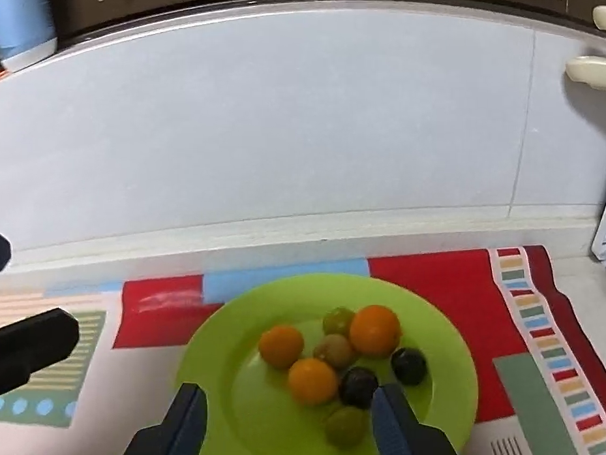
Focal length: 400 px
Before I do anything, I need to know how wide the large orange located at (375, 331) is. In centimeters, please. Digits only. 3.7
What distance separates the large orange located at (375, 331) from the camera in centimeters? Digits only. 28.2
